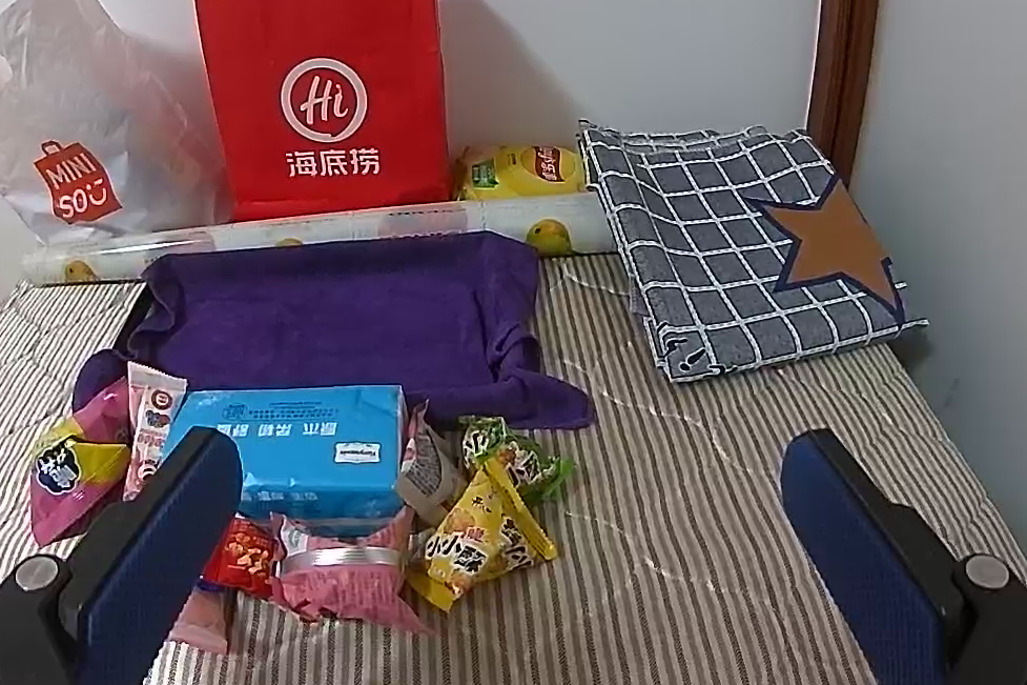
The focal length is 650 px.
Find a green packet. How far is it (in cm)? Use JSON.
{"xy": [536, 470], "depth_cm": 38.3}
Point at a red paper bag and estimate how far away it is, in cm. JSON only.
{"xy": [321, 57], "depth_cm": 55.9}
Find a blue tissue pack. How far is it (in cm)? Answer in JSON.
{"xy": [321, 450], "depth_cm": 35.5}
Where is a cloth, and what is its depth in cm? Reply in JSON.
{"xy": [426, 314], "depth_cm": 55.0}
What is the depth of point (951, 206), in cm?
54.9
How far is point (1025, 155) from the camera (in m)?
0.43
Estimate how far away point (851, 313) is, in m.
0.50
